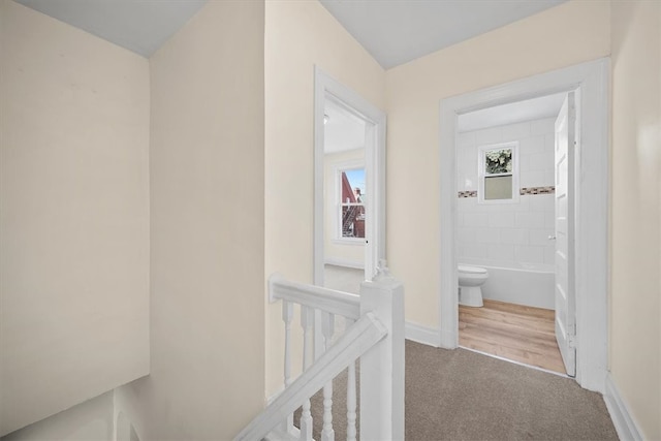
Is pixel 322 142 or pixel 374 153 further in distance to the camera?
pixel 374 153

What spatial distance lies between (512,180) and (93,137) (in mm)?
4799

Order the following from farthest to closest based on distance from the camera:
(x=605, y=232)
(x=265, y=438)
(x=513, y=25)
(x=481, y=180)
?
(x=481, y=180)
(x=513, y=25)
(x=605, y=232)
(x=265, y=438)

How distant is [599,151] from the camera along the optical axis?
5.32 feet

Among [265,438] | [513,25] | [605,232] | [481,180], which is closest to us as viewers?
[265,438]

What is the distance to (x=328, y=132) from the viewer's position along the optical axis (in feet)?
14.1

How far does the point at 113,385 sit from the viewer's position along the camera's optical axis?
6.85 feet

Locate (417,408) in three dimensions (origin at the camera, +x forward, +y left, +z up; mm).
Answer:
(1513, -484, -1043)

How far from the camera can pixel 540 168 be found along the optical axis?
147 inches

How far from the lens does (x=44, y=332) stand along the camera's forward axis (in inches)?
70.7

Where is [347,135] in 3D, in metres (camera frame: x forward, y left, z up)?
(4.45, -0.28, 1.38)

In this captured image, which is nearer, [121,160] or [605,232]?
[605,232]

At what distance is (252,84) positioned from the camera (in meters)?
1.46

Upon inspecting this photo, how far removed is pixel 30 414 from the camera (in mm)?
1766

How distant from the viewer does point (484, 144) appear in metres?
4.14

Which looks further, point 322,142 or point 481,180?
point 481,180

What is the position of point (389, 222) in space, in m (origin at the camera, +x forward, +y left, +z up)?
(2.50, -0.55, -0.02)

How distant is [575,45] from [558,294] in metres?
1.82

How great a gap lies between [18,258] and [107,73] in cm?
140

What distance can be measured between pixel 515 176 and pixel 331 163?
128 inches

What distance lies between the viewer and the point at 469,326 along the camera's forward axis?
2682mm

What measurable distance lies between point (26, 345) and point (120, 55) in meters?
2.11

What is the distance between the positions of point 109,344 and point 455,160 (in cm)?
302
